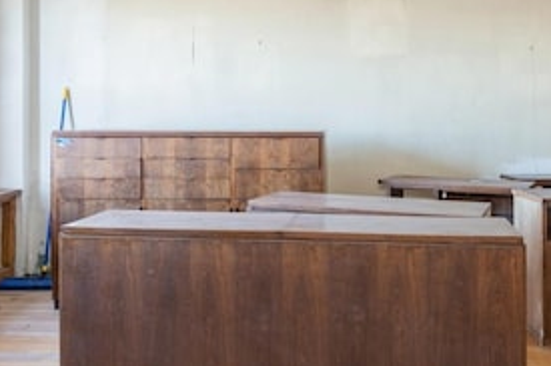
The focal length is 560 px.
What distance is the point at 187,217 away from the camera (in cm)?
256

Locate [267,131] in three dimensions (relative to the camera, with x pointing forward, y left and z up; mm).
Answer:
(4278, 40, 414)

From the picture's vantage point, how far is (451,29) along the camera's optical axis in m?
4.25

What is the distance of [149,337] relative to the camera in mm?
2374

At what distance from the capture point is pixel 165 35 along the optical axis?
179 inches

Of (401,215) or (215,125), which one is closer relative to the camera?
(401,215)

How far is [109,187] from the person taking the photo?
13.5 feet

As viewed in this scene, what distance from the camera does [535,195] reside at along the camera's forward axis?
309 cm

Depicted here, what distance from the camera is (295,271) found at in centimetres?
221

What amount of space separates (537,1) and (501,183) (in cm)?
152

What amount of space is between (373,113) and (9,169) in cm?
292

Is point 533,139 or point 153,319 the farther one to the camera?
point 533,139

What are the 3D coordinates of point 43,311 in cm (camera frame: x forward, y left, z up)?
(406, 152, -83)

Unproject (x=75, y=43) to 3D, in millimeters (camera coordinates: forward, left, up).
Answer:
(4629, 1598, 1160)

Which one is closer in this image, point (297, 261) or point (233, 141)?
point (297, 261)

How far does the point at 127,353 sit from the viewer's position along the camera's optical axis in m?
2.41

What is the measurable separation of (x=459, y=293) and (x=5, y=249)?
12.5 feet

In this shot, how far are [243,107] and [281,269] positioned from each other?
2514mm

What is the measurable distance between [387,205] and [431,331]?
828 mm

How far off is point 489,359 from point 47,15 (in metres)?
4.19

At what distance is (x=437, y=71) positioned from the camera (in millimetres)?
4311
